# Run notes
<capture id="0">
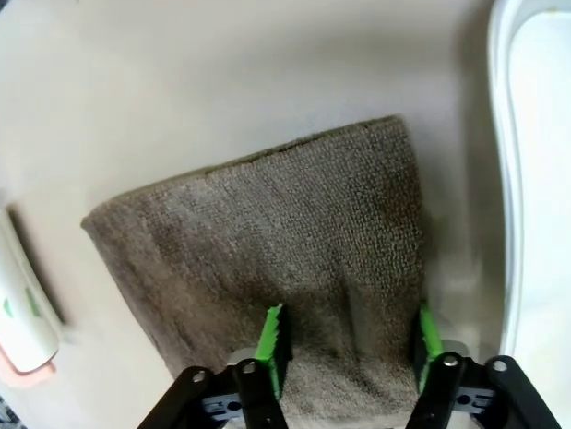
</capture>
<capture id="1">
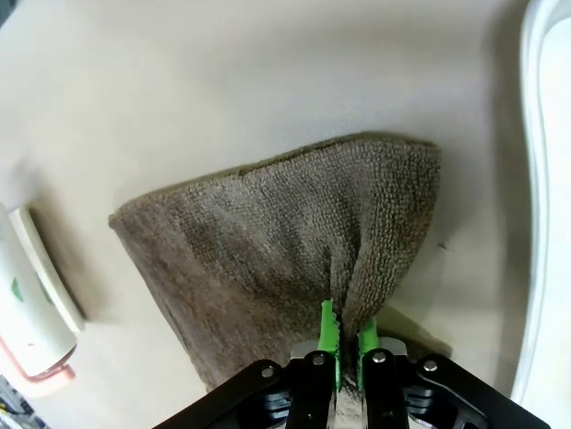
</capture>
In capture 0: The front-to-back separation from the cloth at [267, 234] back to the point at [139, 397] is 85 mm.
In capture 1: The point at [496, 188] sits 114 mm from the camera.
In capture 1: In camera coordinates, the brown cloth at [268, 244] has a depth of 140 mm.
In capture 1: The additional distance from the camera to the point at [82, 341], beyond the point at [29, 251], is 54 mm.
